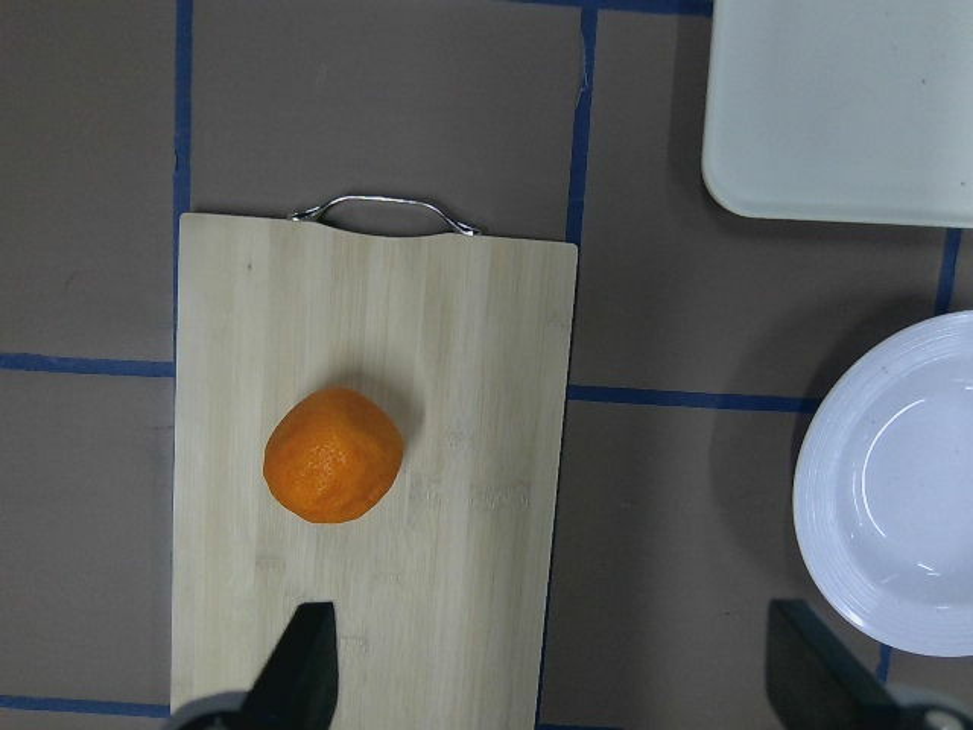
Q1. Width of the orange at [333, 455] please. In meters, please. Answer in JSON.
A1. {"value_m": 0.076}

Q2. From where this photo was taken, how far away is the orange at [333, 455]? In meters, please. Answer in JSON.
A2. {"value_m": 0.381}

